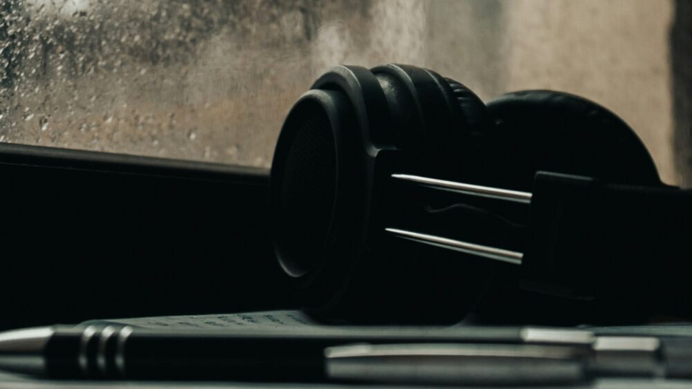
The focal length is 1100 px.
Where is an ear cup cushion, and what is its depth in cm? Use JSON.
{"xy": [564, 153], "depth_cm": 35.5}
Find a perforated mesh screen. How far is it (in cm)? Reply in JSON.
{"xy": [308, 189], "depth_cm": 36.6}
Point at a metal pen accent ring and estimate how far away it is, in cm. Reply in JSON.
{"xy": [85, 348], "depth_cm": 23.4}
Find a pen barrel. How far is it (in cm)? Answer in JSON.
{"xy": [224, 349], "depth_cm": 23.2}
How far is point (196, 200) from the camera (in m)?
0.427
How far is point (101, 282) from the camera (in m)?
0.401
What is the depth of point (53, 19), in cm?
41.4
